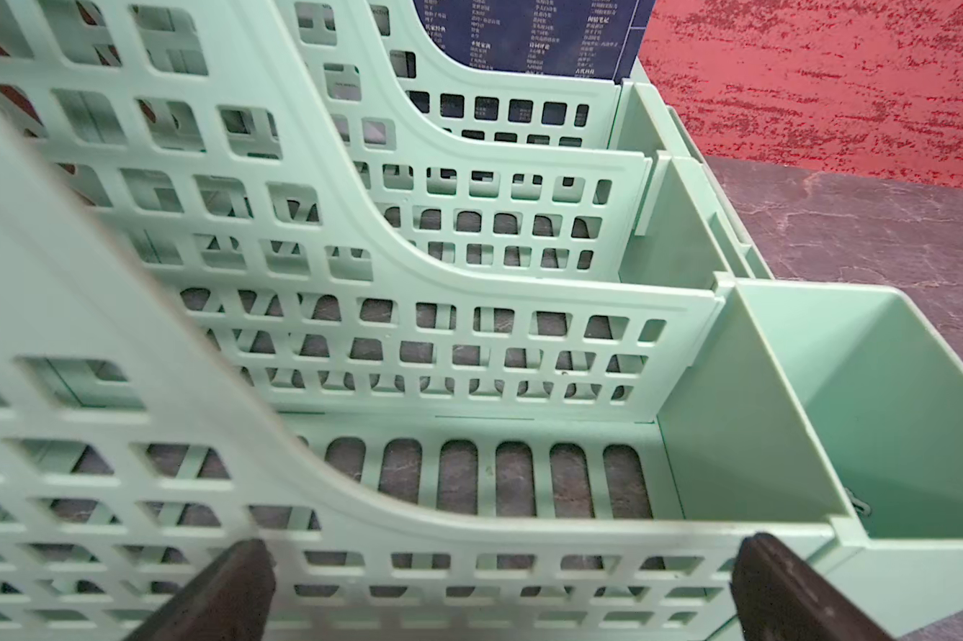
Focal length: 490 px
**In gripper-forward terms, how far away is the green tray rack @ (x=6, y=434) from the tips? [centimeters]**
Looks like 0.6 cm.

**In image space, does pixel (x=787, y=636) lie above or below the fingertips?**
In the photo, pixel (x=787, y=636) is below the fingertips.

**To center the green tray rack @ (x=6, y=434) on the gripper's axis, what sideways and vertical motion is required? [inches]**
The gripper should go 3.6 in left and 1.0 in up.

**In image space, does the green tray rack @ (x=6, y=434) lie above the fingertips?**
Yes.

